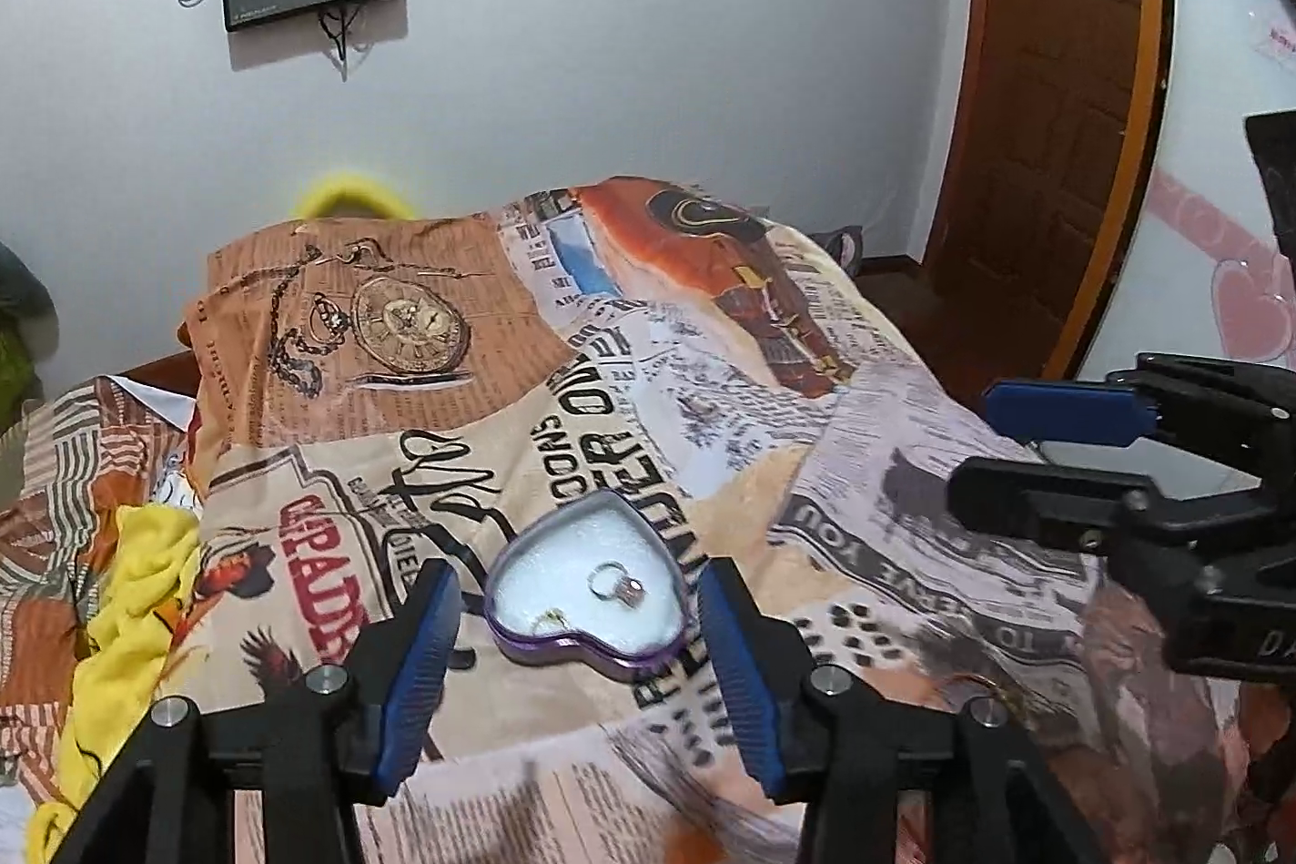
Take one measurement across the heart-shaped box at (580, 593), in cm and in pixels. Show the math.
Physical span ≈ 10.0 cm
Edges: (534, 520), (637, 683)
Span in pixels = √((637 - 534)² + (683 - 520)²) = 193 px
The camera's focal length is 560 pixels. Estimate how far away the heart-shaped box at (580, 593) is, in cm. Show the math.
Distance from the camera = focal length × physical span / span in pixels = 560 × 10.0 / 193 = 29.0 cm
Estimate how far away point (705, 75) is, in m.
1.28
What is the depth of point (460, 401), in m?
0.52
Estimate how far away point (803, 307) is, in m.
0.60
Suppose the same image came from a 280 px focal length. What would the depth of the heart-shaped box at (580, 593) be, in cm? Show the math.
Distance from the camera = focal length × physical span / span in pixels = 280 × 10.0 / 193 = 14.5 cm
